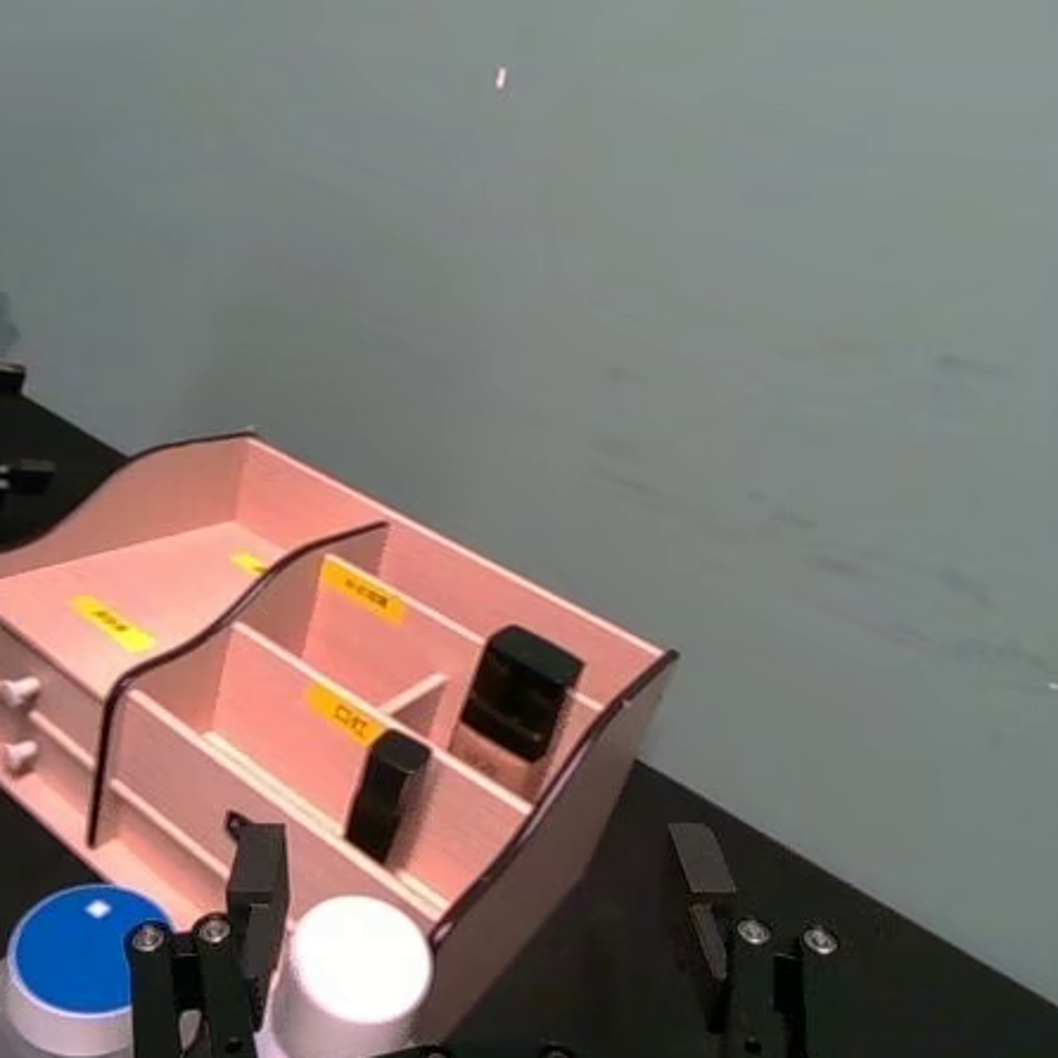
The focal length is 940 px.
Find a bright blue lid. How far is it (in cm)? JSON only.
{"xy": [67, 954], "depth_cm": 30.1}
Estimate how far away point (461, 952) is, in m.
0.324
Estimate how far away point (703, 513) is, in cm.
56.3
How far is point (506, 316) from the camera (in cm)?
60.3
